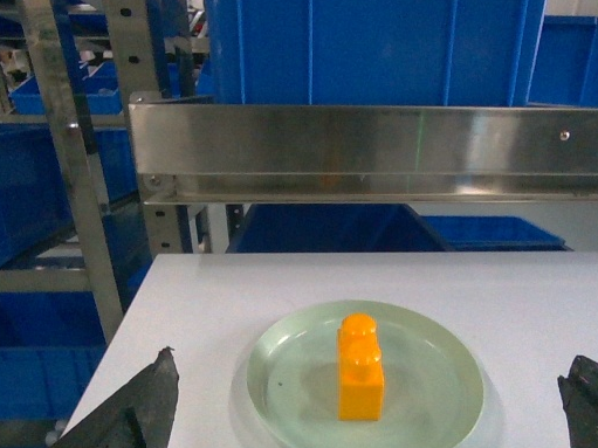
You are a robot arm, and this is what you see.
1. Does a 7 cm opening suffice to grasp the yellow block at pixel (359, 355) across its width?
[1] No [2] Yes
2
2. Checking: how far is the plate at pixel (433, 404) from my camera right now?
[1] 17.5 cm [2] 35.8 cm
2
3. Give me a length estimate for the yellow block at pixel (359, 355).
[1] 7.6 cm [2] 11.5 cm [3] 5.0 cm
1
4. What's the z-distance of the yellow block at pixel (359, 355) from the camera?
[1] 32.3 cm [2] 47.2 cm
1
